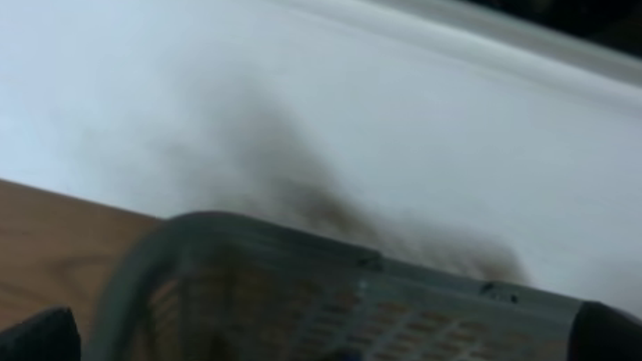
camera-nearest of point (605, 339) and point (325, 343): point (605, 339)
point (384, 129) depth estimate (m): 0.47
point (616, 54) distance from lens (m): 0.43
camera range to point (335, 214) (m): 0.58
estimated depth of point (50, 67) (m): 0.43
